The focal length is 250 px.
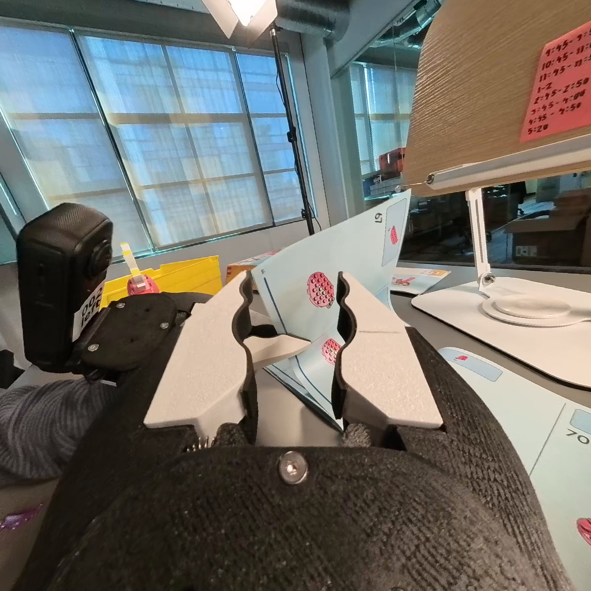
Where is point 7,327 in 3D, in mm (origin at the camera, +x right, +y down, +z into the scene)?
(-2414, 272, 2079)

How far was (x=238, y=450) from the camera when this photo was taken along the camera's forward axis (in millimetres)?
53

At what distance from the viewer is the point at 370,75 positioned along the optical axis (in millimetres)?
3901

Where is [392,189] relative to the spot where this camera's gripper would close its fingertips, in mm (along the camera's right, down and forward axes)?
(1401, -1515, 3411)

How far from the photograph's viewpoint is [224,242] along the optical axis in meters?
3.085

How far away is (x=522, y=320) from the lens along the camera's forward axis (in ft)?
0.842

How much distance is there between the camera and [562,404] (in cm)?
16.7

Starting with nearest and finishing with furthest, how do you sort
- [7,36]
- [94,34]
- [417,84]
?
[417,84]
[7,36]
[94,34]

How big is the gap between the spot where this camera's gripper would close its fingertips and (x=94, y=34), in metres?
3.678

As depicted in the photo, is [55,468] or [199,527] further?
[55,468]

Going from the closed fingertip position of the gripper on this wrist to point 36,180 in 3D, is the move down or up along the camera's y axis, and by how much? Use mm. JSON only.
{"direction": "up", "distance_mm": 1020}

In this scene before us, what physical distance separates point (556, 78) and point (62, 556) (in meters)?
0.389

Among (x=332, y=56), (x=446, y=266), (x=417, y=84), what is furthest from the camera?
(x=332, y=56)

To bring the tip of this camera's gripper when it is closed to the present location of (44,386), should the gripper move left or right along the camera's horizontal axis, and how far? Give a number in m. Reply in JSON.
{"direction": "left", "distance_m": 0.203}

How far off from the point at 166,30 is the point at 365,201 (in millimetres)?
2945

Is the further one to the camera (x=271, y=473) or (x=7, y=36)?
(x=7, y=36)

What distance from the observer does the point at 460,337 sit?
0.872 ft

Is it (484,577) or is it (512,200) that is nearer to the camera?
(484,577)

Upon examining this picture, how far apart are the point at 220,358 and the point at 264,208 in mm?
3519

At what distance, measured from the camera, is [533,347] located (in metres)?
0.225

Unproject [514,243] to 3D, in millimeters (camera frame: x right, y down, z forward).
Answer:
(2135, -509, 2421)

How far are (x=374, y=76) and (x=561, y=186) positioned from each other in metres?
4.008

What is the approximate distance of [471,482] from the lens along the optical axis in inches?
2.01

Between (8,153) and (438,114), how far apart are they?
131.02 inches

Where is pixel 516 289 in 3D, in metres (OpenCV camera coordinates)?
(0.292, -0.008, 0.328)

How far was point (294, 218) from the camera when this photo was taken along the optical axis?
3618mm

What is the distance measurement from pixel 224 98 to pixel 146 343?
3693mm
